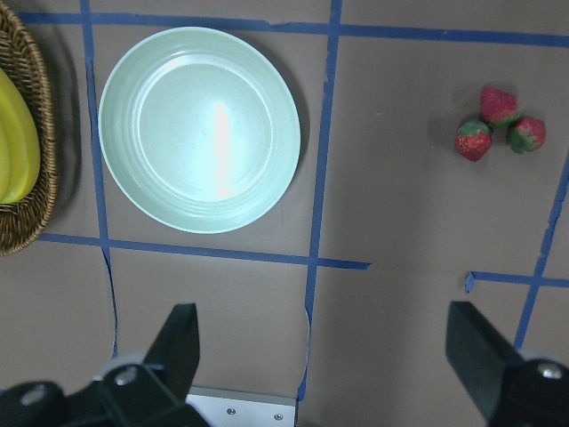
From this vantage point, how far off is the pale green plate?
41.8 cm

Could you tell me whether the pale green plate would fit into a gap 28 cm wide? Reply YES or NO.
YES

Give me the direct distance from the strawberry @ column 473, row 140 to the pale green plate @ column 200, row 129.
26.0 cm

